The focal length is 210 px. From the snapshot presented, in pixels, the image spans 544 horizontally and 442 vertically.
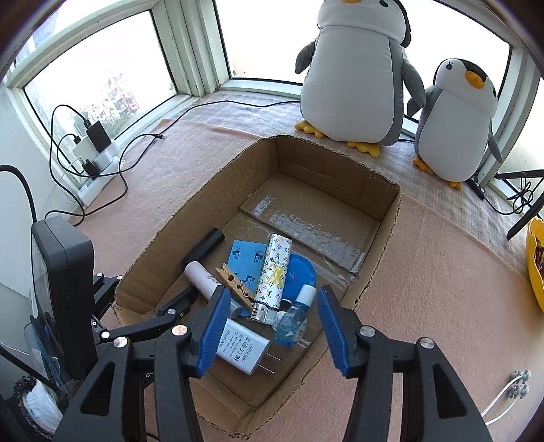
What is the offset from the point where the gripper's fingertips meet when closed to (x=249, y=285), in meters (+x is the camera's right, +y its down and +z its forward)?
(-0.024, 0.010, 0.069)

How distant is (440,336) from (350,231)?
166 mm

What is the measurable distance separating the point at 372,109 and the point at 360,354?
1.005ft

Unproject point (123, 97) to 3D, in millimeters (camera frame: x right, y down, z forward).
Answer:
(-370, -343, 332)

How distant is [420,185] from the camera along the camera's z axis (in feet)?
0.844

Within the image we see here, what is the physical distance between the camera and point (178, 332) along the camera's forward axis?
0.244 ft

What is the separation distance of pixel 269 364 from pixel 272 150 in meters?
0.239

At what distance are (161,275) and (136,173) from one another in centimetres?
25.4

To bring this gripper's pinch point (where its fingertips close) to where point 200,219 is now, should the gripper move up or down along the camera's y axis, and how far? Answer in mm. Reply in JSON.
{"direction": "up", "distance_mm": 54}

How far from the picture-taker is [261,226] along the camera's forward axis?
23.8 centimetres

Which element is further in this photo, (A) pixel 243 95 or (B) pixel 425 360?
(A) pixel 243 95

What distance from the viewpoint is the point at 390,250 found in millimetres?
213

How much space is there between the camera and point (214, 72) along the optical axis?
16.69 inches

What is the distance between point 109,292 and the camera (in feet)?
0.500

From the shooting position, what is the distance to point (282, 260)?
192 mm

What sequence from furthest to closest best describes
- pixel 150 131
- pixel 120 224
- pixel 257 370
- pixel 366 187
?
1. pixel 150 131
2. pixel 120 224
3. pixel 366 187
4. pixel 257 370

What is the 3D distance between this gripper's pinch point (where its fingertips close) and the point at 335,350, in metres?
0.060

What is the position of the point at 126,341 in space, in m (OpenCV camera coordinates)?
(-0.061, 0.043, 0.063)

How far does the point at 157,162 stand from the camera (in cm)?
33.4

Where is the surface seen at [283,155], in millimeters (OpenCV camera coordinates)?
(14, -104, 254)

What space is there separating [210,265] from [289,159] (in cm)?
16.0

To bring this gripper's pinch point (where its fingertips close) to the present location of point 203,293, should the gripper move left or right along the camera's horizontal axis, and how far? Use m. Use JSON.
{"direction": "left", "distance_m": 0.066}

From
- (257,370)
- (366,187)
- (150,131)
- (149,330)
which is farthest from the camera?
(150,131)

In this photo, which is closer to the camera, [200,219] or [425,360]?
[425,360]

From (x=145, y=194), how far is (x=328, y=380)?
1.173 feet

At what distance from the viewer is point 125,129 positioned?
0.388m

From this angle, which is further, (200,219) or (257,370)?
(200,219)
